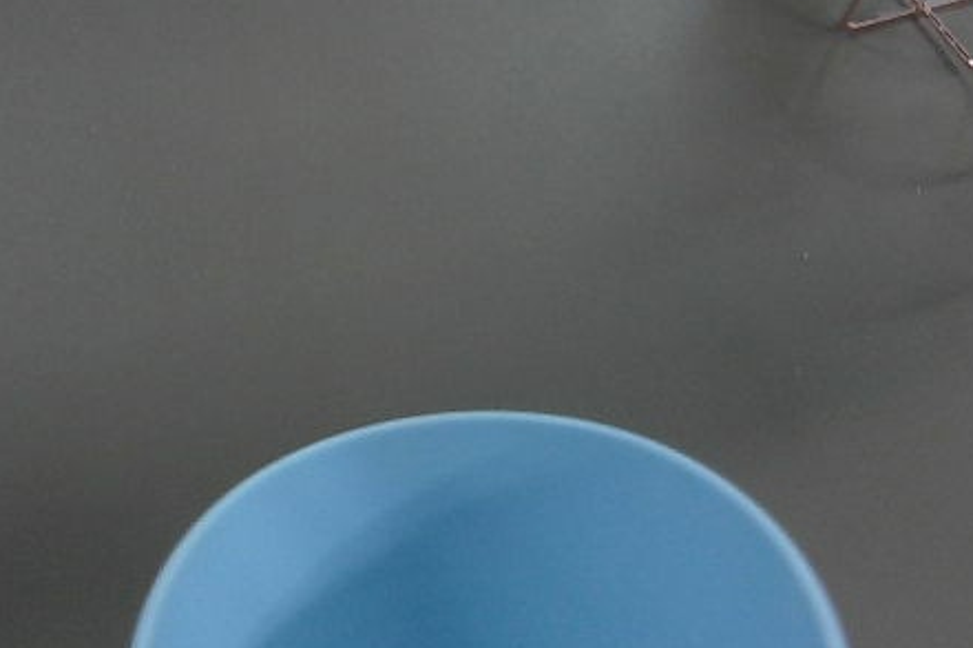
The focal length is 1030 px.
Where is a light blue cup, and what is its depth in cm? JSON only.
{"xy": [286, 615], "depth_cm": 17.1}
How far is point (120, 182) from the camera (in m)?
0.412
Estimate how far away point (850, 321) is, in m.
0.397
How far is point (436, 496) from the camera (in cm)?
17.8
